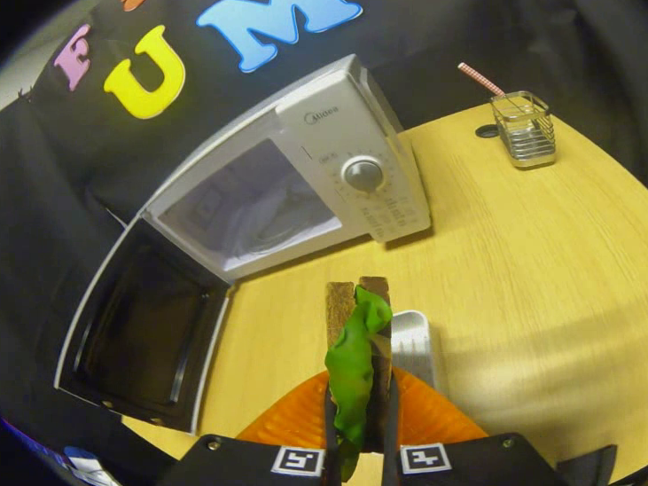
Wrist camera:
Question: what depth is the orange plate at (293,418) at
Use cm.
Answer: Roughly 8.8 centimetres.

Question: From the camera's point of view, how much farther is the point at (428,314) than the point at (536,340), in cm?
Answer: Roughly 9.3 centimetres.

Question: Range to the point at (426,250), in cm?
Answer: Roughly 36.0 centimetres.

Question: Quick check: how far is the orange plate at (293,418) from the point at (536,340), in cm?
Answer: Roughly 24.2 centimetres.

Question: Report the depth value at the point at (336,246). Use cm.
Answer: Roughly 46.7 centimetres.

